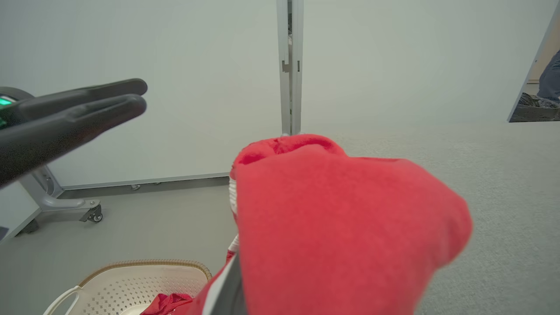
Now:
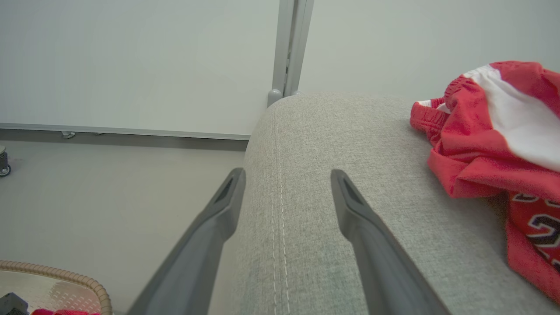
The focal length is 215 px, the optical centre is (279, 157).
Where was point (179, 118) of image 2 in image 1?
[218, 163]
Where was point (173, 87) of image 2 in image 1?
[213, 143]
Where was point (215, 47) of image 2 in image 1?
[241, 112]
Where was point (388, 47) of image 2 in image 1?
[359, 92]
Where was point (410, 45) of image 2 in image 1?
[375, 89]
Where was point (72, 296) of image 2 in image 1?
[179, 279]
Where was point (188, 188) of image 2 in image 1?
[231, 214]
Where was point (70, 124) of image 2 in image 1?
[141, 179]
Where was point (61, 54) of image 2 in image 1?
[139, 132]
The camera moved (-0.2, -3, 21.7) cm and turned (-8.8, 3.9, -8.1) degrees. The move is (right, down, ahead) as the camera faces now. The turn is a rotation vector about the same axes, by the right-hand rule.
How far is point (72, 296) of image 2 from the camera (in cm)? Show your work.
Match in image 1: (179, 279)
Lens distortion: too large to triangulate
Estimated depth ≈ 28.5 cm
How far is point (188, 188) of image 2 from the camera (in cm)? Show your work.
Match in image 1: (231, 214)
Lens distortion: small
With the camera's turn undone = (231, 214) rotated by (8.8, -3.9, 8.1) degrees = (212, 172)
Disparity in x = 212 − 188 = 24 px
Pixels from centre = 212 − 279 = -67 px
Depth = (focal length × move right − pixels from centre × move ahead) / disparity = (215 × (-0.2) − (-67) × 21.7) / 24 = (-43 − (-1453.9)) / 24 = 1410.9 / 24 = 58.8 cm
